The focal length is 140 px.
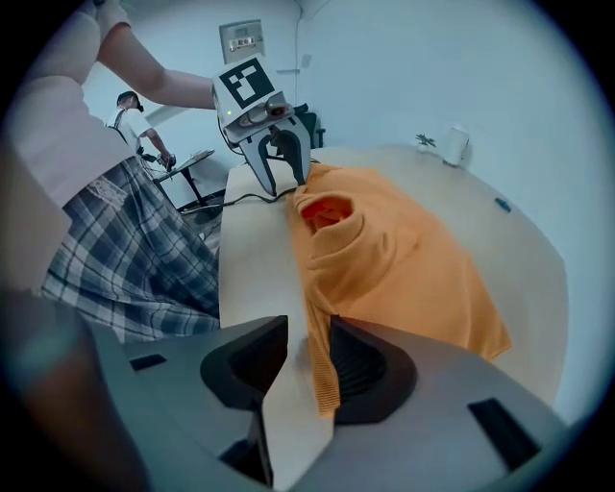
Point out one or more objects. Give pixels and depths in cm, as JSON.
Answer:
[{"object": "ribbed hem", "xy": [322, 370], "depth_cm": 11.2}]

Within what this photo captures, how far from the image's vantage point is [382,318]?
0.403 ft

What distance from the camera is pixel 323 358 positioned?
0.404 feet

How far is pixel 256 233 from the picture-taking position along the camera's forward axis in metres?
0.23

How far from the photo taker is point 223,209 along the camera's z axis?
290 millimetres

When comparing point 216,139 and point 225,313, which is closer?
point 225,313

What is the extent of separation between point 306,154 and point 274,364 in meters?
0.26

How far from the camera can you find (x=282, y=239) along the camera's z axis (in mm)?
222

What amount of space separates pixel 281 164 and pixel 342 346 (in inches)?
19.98

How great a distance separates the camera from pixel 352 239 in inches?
5.14

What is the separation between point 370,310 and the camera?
12.8 centimetres

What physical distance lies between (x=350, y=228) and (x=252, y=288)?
0.14m

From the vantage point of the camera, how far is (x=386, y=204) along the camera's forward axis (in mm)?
235

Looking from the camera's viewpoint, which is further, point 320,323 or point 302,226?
point 302,226

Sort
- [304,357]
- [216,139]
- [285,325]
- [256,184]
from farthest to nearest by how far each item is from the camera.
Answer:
[216,139], [256,184], [304,357], [285,325]

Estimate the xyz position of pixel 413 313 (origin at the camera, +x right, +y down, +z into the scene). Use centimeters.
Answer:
(11.5, 7.4, 13.0)

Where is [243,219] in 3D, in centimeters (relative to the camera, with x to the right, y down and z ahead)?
(-12.1, -5.0, 25.8)

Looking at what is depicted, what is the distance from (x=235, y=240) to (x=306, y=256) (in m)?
0.12
